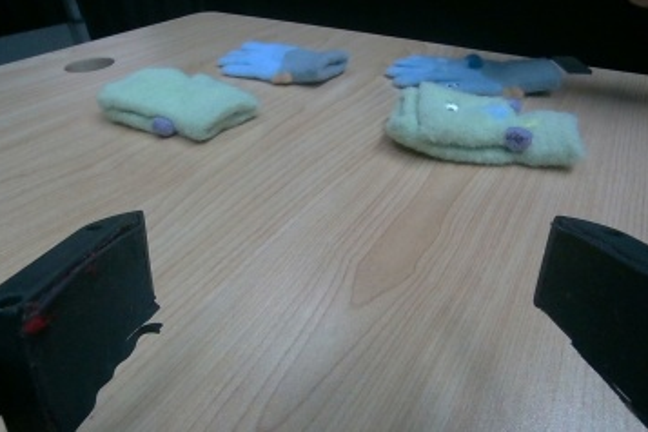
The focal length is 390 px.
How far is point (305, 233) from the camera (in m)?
0.193
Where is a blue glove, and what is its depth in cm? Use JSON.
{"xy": [278, 64], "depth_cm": 36.2}
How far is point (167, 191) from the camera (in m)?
0.223
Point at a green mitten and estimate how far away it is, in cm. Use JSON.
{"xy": [463, 127], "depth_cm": 23.4}
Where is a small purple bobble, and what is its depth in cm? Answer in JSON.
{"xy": [520, 137], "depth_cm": 22.9}
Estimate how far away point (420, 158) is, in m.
0.247
